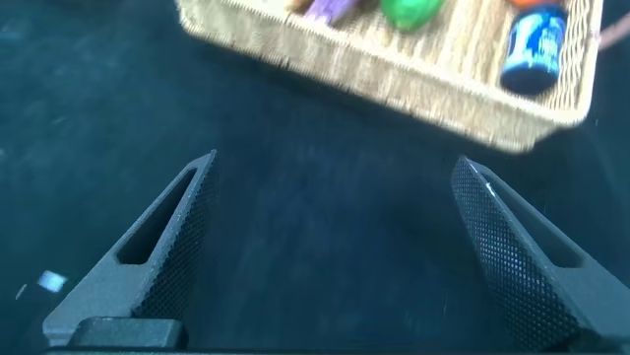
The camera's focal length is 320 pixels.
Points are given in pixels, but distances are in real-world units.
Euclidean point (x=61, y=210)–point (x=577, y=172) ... 0.488 meters
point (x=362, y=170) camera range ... 0.304 meters
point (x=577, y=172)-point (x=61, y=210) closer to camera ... Point (x=61, y=210)
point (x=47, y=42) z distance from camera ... 0.325 meters
